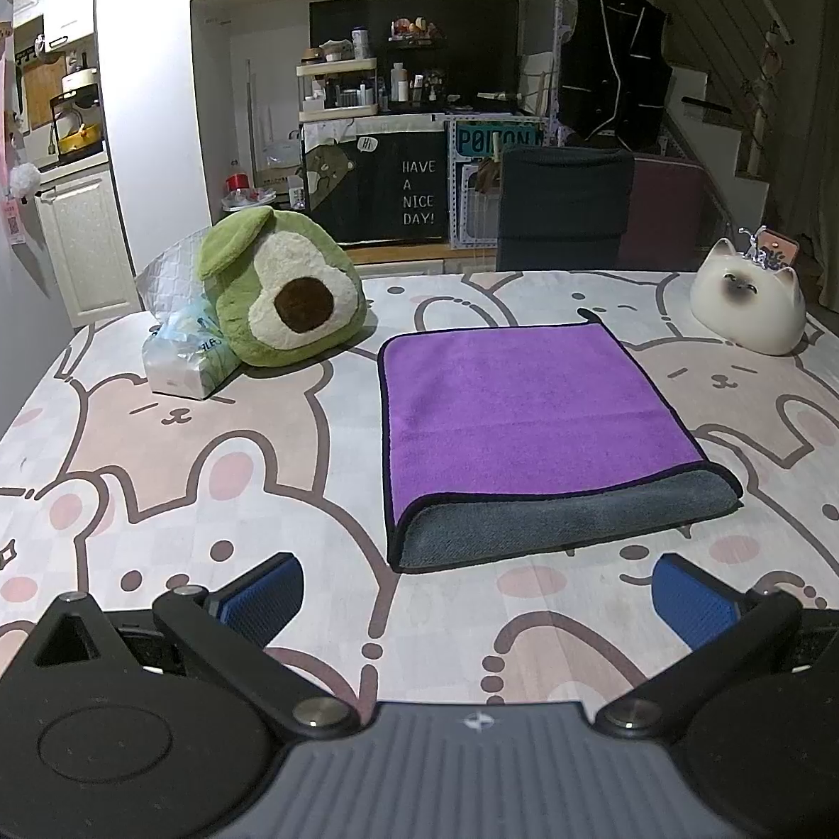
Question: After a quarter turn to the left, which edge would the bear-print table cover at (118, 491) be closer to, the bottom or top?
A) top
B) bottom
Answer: B

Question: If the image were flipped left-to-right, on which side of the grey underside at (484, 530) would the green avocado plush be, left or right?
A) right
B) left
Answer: A

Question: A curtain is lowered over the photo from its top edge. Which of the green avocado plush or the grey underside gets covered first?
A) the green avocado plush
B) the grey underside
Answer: A

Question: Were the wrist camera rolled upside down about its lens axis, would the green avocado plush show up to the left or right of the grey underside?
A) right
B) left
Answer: A

